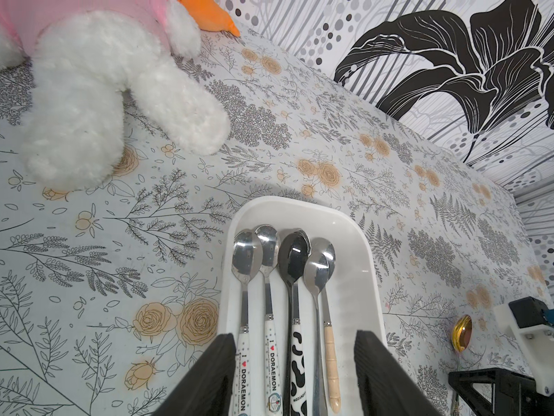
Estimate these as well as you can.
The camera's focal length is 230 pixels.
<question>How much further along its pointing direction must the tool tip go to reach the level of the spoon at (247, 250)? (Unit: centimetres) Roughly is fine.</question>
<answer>14 centimetres more.</answer>
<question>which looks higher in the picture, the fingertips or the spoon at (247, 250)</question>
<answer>The spoon at (247, 250) is higher in the picture.</answer>
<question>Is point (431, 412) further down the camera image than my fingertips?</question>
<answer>Yes.</answer>
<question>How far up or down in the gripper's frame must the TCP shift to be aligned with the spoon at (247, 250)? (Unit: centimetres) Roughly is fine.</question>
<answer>It's 6 centimetres down in the gripper's frame.</answer>
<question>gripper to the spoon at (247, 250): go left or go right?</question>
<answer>Left.</answer>
